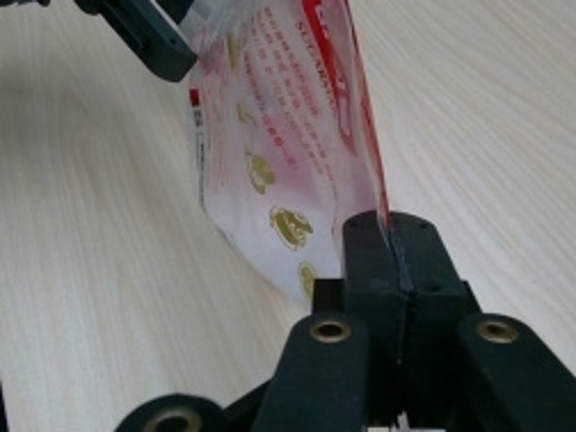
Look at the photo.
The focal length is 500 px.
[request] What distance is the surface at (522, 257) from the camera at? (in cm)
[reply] 27.3 centimetres
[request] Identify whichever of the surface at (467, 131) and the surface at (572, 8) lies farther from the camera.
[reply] the surface at (572, 8)
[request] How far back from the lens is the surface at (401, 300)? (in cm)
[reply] 8.0 centimetres
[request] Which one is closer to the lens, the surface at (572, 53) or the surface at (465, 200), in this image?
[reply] the surface at (465, 200)
